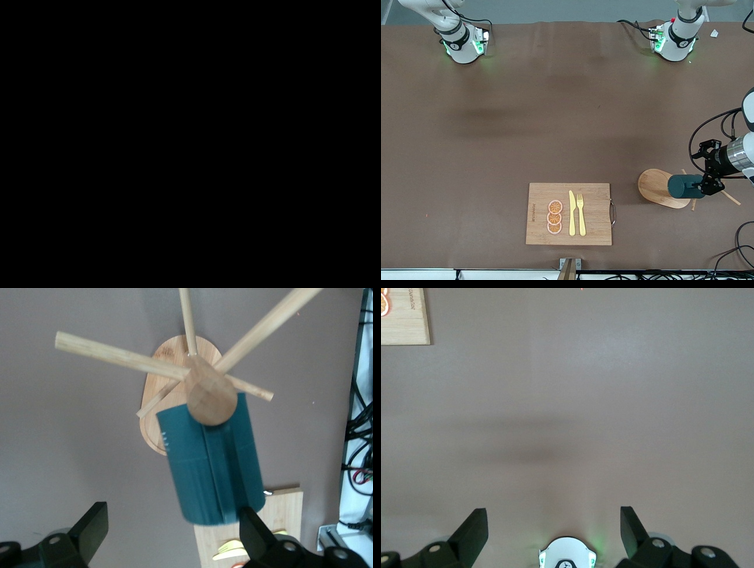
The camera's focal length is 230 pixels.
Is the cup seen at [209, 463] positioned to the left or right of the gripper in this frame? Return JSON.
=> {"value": "right"}
